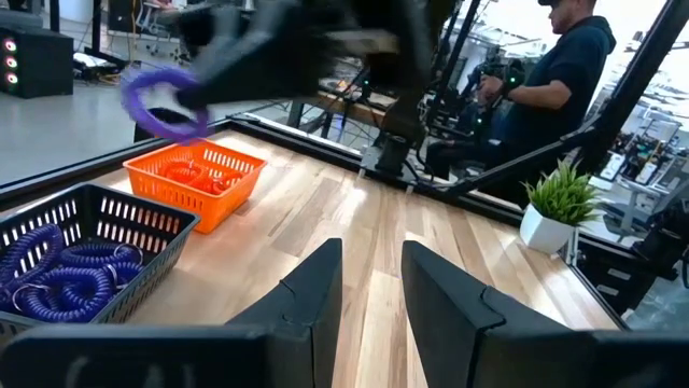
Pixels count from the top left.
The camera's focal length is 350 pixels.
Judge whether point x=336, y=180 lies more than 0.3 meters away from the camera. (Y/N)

Y

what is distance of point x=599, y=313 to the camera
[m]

~0.502 meters

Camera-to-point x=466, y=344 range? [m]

~0.065 meters

